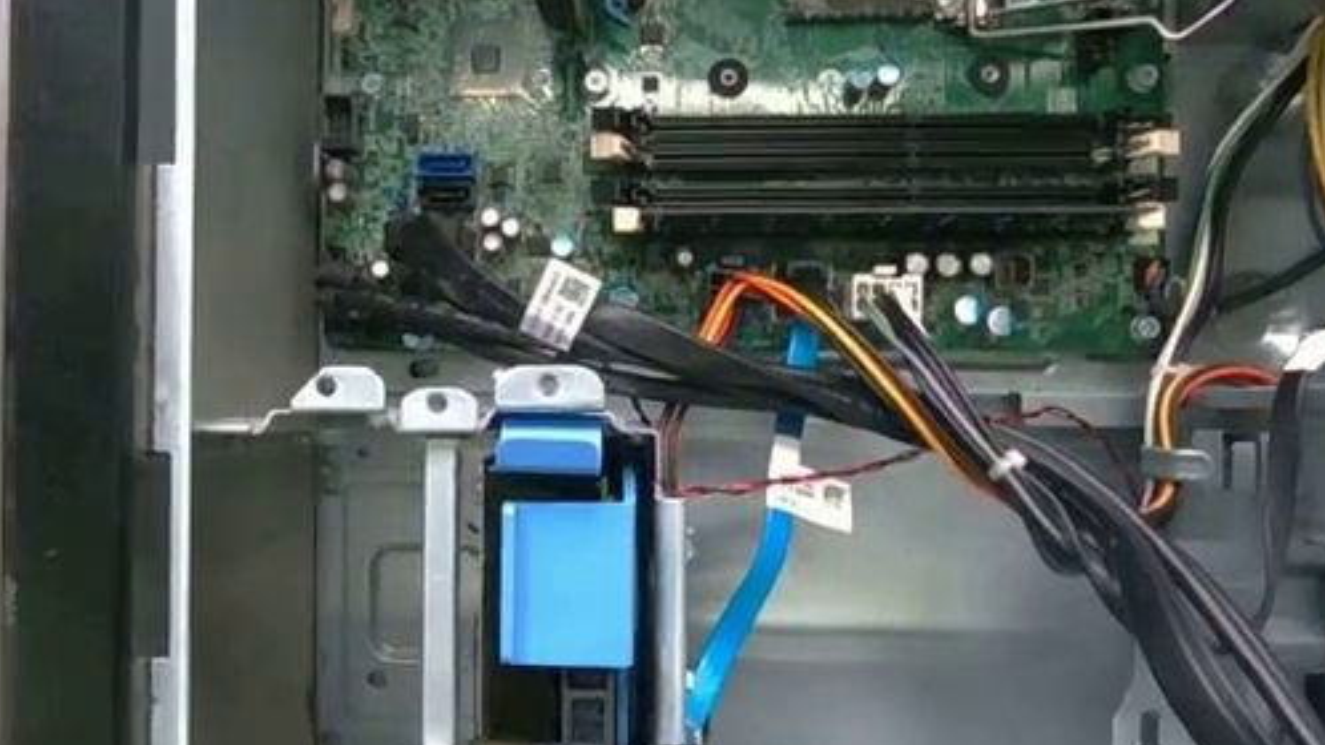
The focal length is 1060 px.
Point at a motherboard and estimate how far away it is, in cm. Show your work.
Pixel: (655, 38)
Opposite edges: (328, 50), (1164, 50)
Apparent span = 1164 - 328 = 836 px
Physical span ≈ 24.2 cm
Depth = focal length · physical span / apparent span = 1060 · 24.2 / 836 = 30.7 cm
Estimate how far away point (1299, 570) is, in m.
0.302
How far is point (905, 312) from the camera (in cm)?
26.9
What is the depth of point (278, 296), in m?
0.266
